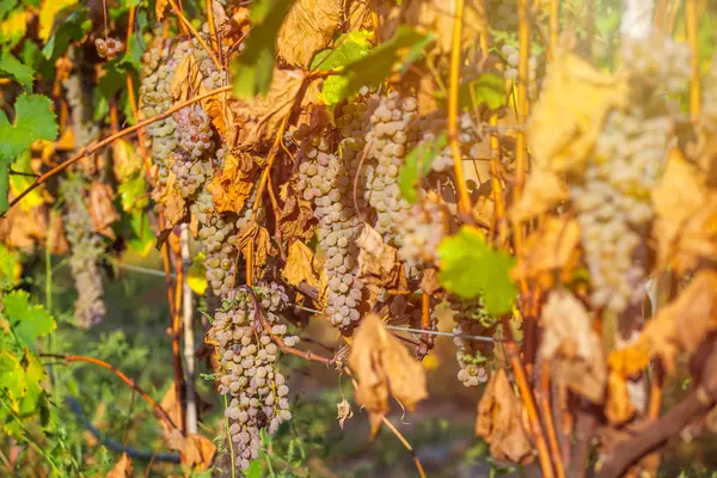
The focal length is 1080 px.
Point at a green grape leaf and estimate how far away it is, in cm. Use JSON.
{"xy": [477, 270], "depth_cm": 97.7}
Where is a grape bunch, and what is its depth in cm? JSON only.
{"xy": [627, 173], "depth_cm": 88.3}
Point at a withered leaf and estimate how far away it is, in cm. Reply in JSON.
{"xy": [384, 371], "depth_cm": 102.1}
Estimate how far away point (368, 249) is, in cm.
114.5
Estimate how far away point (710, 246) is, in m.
0.862
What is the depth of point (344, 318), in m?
1.272
